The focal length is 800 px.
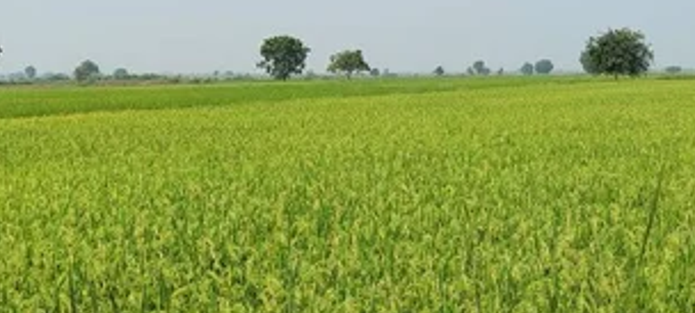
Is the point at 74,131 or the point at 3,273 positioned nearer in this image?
the point at 3,273

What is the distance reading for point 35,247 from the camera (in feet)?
23.6

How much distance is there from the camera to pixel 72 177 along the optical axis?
12.8 m

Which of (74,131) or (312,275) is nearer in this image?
(312,275)

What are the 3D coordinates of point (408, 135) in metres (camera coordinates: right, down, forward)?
(1.49, -0.50, 19.39)

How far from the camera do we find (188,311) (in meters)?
5.30

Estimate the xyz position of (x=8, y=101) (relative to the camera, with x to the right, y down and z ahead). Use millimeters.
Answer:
(-20230, -3340, 50337)

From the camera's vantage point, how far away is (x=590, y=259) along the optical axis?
5.68 metres

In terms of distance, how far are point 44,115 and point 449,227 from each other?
116 feet

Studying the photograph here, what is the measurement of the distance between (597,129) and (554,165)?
8.55 metres

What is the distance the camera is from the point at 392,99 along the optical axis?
5053 cm

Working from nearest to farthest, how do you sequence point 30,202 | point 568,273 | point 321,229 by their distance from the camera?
point 568,273
point 321,229
point 30,202

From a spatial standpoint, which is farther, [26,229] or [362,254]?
[26,229]

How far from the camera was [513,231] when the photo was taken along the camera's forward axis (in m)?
7.38

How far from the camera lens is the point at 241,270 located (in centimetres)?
605

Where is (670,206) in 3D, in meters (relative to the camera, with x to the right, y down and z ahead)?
(3.46, 0.54, 8.29)

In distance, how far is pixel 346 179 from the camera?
11.3 m

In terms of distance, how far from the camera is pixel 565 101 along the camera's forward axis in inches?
1576

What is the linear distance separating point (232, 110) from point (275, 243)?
102ft

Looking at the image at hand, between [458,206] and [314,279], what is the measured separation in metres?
3.22

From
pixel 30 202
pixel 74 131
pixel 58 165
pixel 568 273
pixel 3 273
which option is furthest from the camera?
pixel 74 131

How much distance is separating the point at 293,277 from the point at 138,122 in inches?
1009

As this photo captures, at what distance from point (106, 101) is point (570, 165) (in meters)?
42.9
